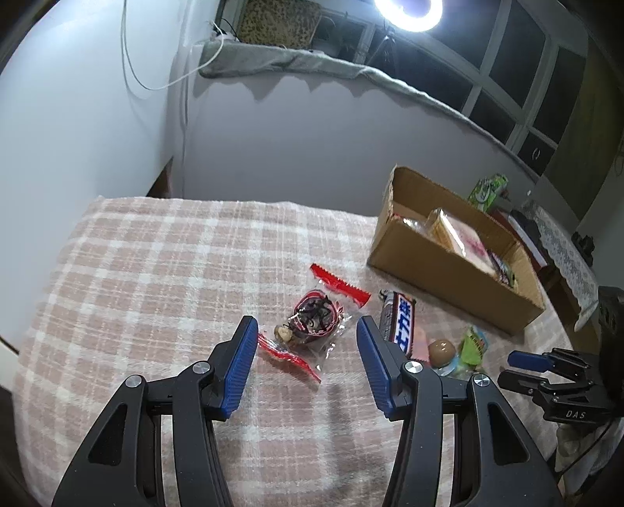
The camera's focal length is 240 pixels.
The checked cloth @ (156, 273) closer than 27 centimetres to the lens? Yes
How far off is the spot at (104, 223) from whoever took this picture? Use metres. That's 0.19 metres.
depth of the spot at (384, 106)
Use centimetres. 55 centimetres.
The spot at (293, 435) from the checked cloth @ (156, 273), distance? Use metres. Straight line: 0.17 metres.
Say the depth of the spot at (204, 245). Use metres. Somewhere near 0.21 metres.
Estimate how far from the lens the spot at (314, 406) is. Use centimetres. 14 centimetres or so.
